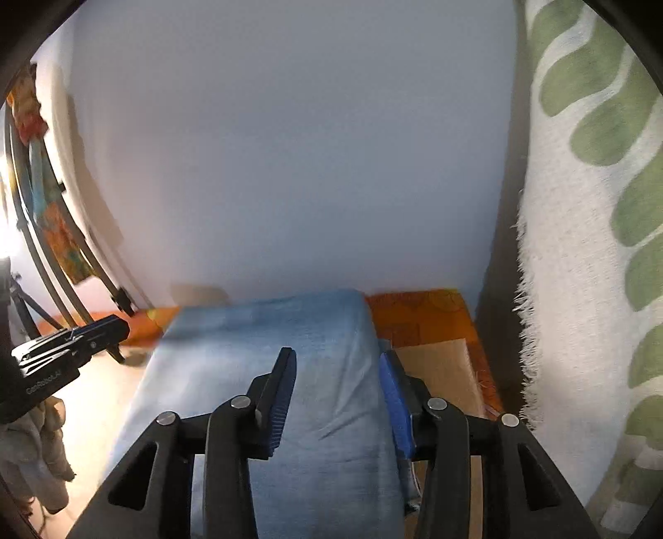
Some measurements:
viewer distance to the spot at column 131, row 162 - 193 mm.
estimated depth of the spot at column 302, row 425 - 160 mm.
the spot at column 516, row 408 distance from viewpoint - 174 mm.
